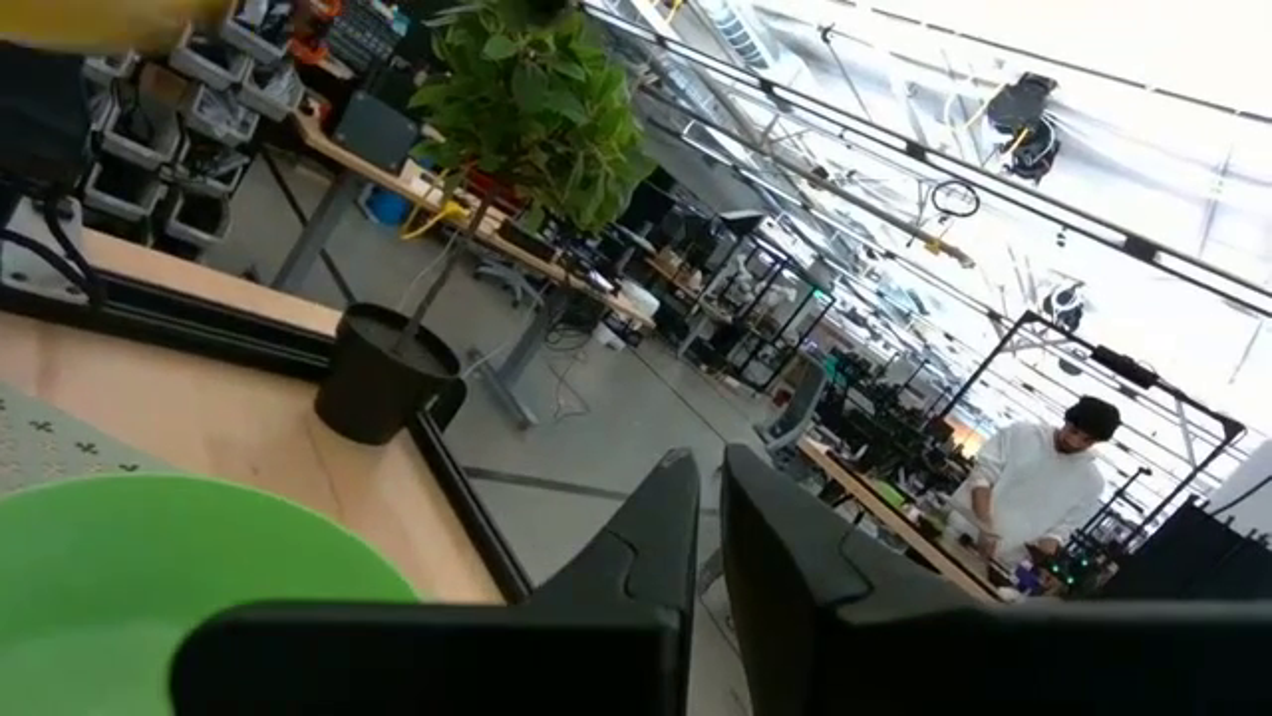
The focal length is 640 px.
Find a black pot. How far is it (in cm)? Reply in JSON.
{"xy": [388, 378], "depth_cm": 56.8}
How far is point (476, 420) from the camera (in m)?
2.803
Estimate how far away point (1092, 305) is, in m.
3.860
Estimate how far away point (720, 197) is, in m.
5.183
